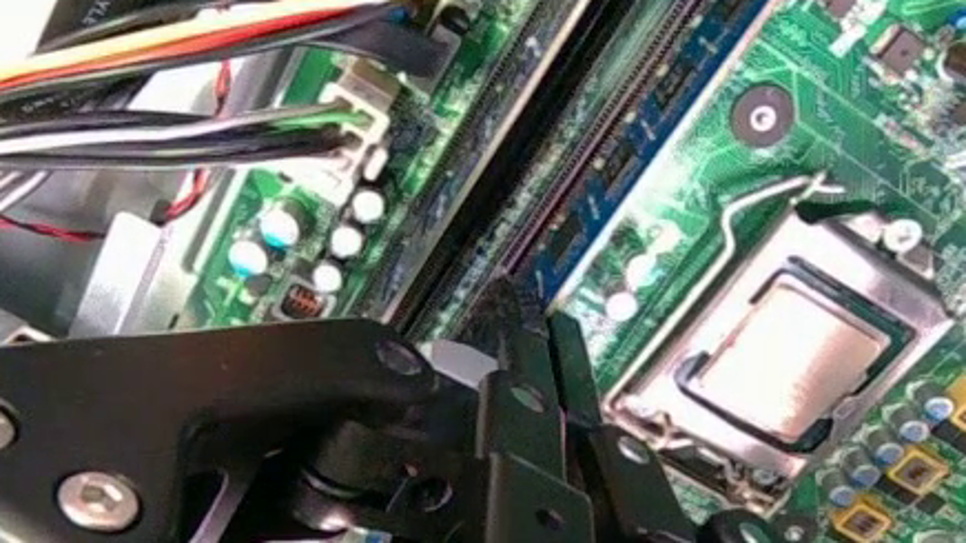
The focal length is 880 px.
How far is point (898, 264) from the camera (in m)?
0.18
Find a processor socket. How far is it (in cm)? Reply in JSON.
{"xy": [758, 377], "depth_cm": 19.1}
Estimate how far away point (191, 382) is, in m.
0.09
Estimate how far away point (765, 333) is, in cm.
18.5
